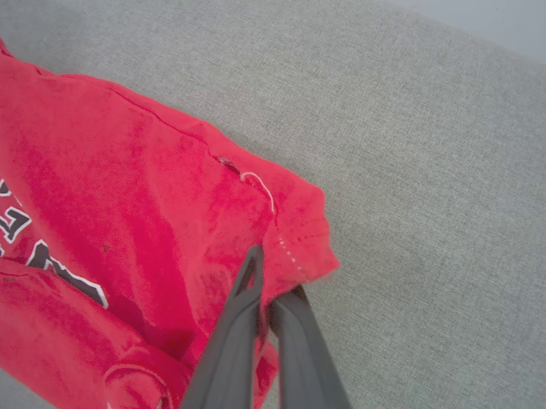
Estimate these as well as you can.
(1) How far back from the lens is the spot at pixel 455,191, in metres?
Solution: around 0.205 metres
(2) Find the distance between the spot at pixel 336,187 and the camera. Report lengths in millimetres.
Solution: around 204 millimetres
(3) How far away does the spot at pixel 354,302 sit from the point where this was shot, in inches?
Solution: around 7.3 inches
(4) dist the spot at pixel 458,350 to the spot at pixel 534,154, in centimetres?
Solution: around 16.3 centimetres
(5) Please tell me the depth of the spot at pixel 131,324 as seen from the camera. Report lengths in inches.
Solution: around 6.8 inches
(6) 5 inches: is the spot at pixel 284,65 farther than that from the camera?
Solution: yes
